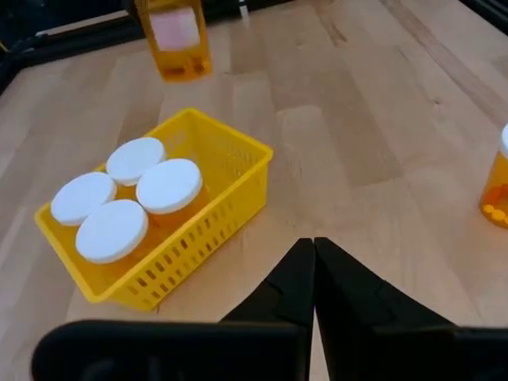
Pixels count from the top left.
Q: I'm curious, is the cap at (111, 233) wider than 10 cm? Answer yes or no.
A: no
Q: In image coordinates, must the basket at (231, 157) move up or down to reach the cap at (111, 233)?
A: down
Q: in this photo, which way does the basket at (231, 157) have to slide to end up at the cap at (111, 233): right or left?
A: left
